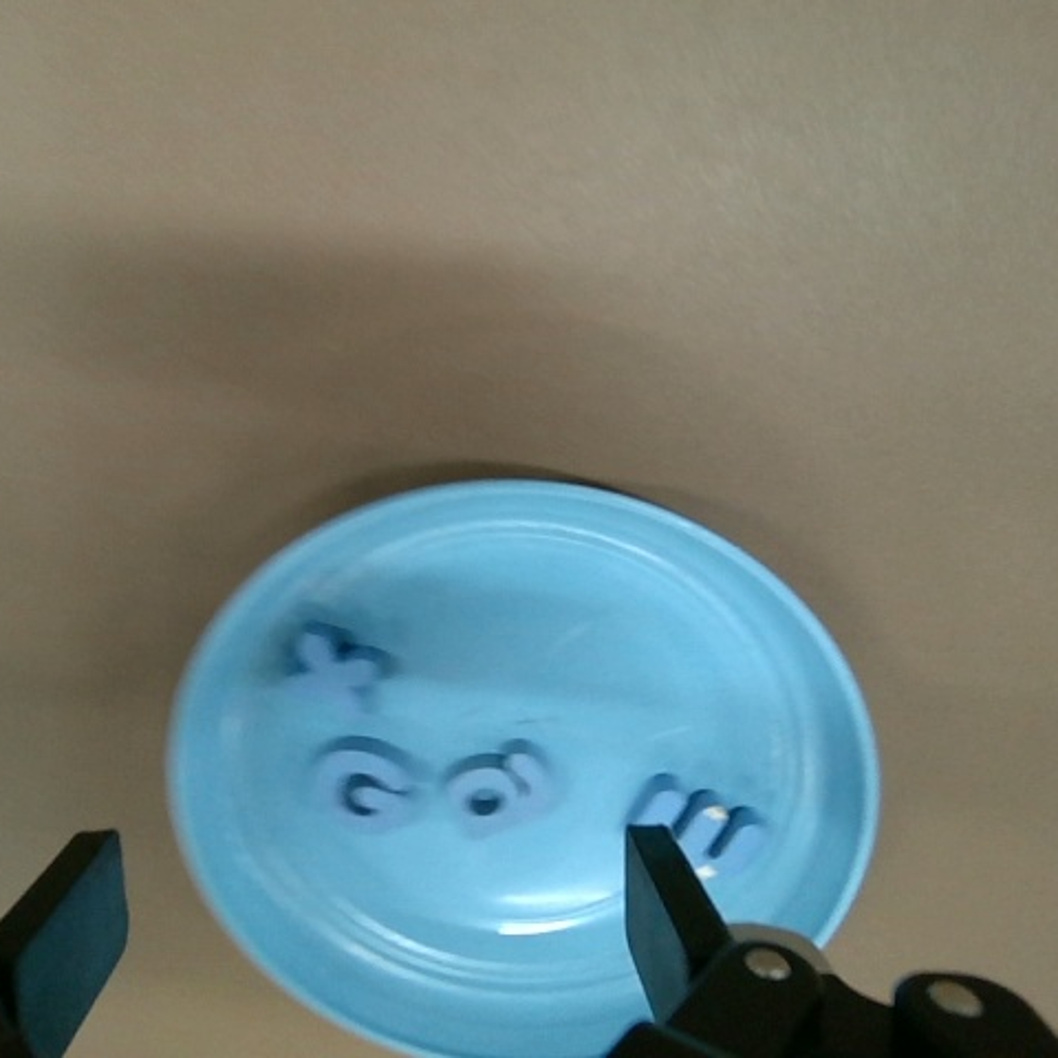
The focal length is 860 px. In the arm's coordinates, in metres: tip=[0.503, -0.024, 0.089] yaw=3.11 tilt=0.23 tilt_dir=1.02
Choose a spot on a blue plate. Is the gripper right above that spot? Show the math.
Blue plate: pixel (477, 677)
Where the gripper would land: (426, 640)
Gap right in the image ≈ 0.015 m
Gap up in the image ≈ -0.012 m
Image right, in the arm's axes = (cos(yaw), sin(yaw)) = (cos(3.11), sin(3.11)) = (-1.000, 0.032)
Image up, in the arm's axes = (-sin(yaw), cos(yaw)) = (-0.032, -1.000)
Move = gap right × image right + gap up × image up = 0.015 × (-1.000, 0.032) + (-0.012) × (-0.032, -1.000) = (-0.015, 0.012) m
New position = tip + move = (0.503, -0.024) + (-0.015, 0.012) = (0.488, -0.012) m
Length of the move = √((-0.015)² + 0.012²) = 0.019 m
Lined up (within 0.02 m)? 0.019 < 0.02, so yes
